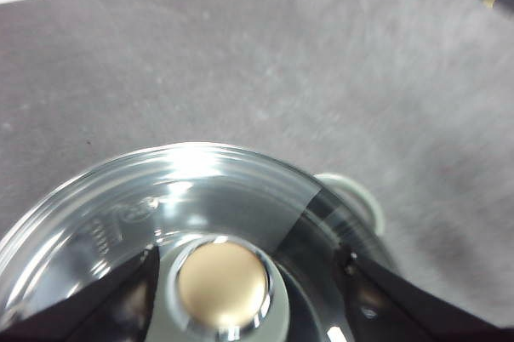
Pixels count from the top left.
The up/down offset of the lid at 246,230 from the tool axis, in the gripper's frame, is 2.6 inches down.
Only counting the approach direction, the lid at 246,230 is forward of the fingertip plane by 5.6 inches.
